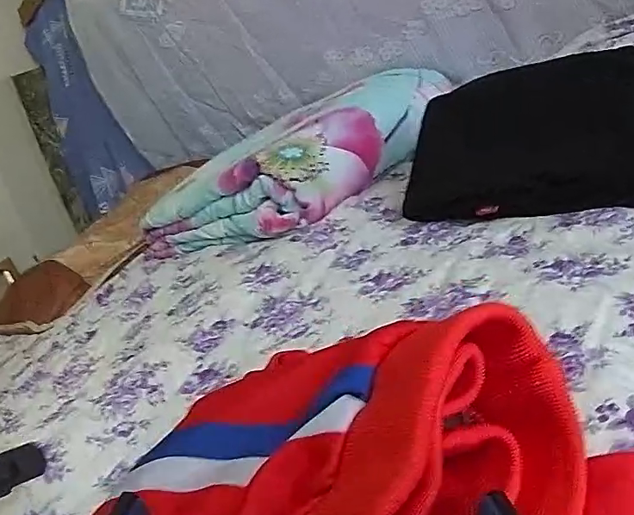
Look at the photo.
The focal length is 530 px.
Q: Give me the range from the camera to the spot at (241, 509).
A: 0.148 meters.
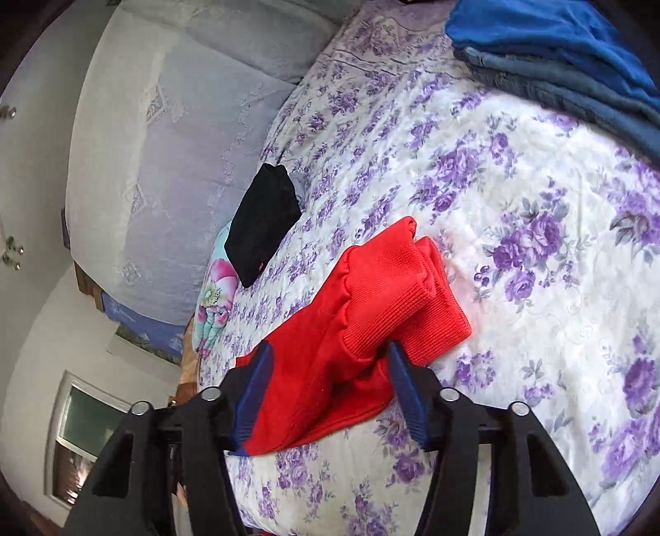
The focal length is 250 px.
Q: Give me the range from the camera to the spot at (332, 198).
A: 0.373 meters.
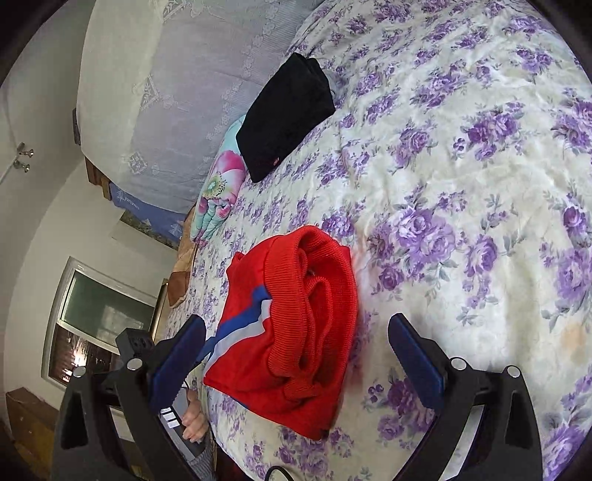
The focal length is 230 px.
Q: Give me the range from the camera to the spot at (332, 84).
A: 0.366 meters.
